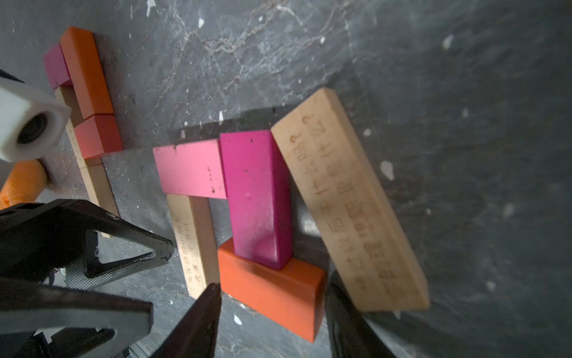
Compute the norm of the vector from the surface at (x=368, y=27) to the surface at (x=195, y=82). Measure in inches. No need to be exact. Number only.
Answer:
4
Compute the depth of the surface at (x=205, y=169) in camera coordinates. Measure in inches. No need to be exact. Number only.
Answer:
4
Let me know the depth of the surface at (x=368, y=27). Measure in inches. No need to be exact. Number only.
Answer:
3
